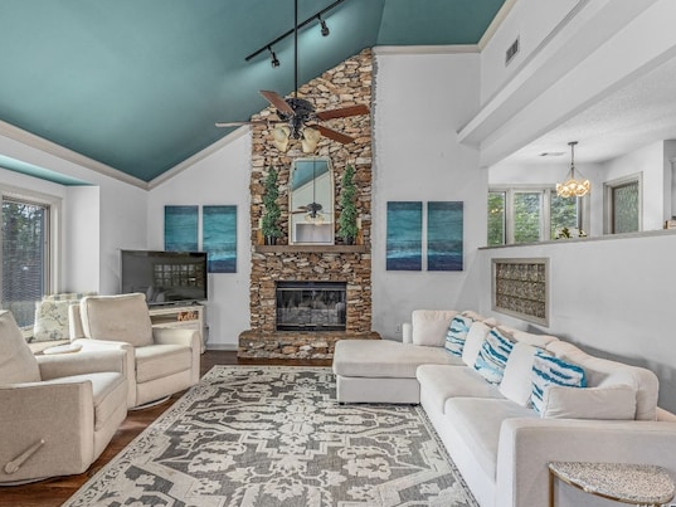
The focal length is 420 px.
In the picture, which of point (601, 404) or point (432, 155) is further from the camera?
point (432, 155)

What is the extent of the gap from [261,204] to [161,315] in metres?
2.07

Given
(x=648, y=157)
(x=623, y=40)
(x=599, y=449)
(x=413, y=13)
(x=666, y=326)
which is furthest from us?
(x=648, y=157)

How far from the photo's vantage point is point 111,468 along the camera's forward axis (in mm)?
2598

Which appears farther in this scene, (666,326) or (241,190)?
(241,190)

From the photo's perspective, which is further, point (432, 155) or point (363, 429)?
point (432, 155)

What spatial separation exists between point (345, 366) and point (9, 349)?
2559 millimetres

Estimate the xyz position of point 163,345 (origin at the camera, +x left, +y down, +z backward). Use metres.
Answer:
(1.73, 0.91, -4.04)

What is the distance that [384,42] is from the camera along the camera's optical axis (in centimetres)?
600

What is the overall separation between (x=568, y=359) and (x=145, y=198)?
18.9 feet

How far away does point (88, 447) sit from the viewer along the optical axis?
8.19 feet

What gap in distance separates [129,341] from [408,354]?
2.70 meters

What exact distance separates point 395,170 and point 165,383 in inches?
164

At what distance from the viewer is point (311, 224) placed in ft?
19.7

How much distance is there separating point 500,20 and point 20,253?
6.17 m

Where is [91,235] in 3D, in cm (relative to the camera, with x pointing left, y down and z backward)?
(301, -21, -495)

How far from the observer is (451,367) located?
11.9ft

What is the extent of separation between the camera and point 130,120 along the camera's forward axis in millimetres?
4409

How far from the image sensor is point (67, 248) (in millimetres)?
4919

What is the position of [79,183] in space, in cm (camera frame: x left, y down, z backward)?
(302, -82, -476)

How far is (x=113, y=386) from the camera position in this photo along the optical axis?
290 centimetres

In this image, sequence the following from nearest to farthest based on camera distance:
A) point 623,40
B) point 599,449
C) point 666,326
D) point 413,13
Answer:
point 599,449 < point 666,326 < point 623,40 < point 413,13

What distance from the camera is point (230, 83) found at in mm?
4969
